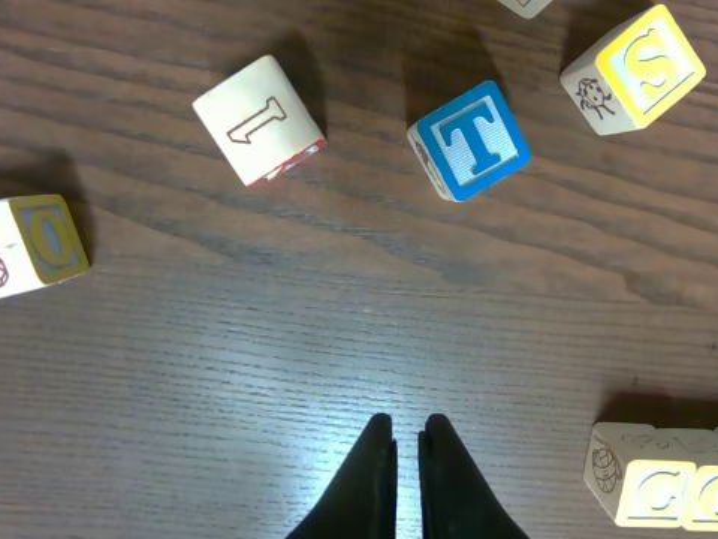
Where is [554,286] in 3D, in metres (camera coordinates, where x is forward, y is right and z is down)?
(0.197, 0.082, 0.007)

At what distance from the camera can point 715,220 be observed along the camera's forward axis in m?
0.192

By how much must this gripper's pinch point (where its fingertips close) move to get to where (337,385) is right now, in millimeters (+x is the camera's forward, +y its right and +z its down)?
(110, -17, 15)

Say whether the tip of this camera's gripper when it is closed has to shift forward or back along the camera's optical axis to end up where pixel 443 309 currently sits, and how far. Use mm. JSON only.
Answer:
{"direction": "forward", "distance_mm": 104}

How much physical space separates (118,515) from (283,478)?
0.233ft

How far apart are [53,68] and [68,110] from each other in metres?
0.015

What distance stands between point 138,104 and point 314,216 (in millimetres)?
75

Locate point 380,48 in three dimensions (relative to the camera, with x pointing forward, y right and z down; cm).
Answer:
(18.0, 0.8, -8.2)

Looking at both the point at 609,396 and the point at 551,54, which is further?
the point at 609,396

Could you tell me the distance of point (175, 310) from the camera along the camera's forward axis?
19.8cm

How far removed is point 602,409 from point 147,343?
19.5cm

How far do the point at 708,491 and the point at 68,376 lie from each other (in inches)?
10.30

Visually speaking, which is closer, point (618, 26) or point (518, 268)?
point (618, 26)

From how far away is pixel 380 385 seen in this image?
0.205m

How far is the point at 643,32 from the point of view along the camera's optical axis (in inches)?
5.92

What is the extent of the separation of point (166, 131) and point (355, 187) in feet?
0.236

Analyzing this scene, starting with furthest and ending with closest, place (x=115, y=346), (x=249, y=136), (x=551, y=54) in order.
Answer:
1. (x=115, y=346)
2. (x=551, y=54)
3. (x=249, y=136)

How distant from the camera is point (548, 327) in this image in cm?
20.0

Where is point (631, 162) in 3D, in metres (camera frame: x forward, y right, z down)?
(0.187, 0.111, -0.044)

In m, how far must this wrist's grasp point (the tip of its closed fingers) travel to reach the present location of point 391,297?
0.105

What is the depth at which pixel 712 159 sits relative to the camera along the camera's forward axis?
0.613 feet

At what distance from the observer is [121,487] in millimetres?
213

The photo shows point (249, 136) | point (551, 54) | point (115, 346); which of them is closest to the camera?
point (249, 136)

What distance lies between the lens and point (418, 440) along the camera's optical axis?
0.688ft

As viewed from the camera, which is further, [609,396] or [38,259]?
[609,396]

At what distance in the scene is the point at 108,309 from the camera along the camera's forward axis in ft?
0.651

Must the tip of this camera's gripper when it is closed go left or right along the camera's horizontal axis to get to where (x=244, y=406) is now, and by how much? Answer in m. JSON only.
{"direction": "left", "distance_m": 0.055}
